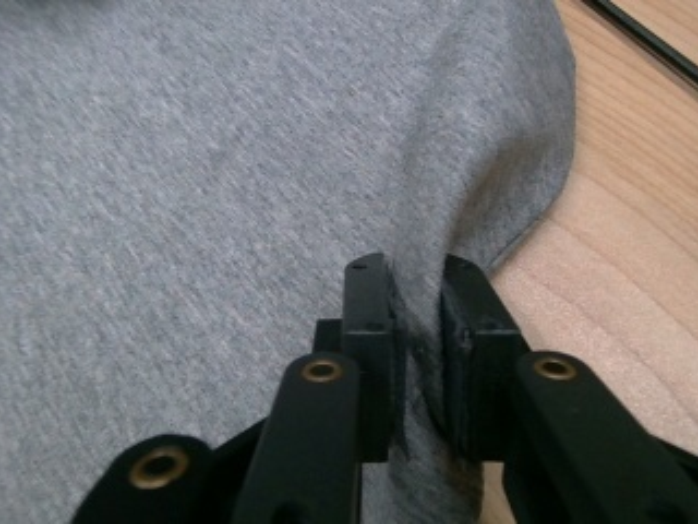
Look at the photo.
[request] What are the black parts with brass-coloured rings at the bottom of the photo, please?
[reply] They appear to be the fingers and linkages of a gripper.
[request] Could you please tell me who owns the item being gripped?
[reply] I'm sorry, but the photo can't show who owns it.
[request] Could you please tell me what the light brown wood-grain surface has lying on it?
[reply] A piece of grey fabric is lying on it, and part of a thin dark object is also visible at the top right.
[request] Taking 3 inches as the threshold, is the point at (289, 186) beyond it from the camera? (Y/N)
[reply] Y
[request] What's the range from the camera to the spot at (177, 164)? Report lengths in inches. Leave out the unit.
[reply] 4.8
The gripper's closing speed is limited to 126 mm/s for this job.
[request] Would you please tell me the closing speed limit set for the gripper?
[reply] The gripper's closing speed limit is 126 mm/s.
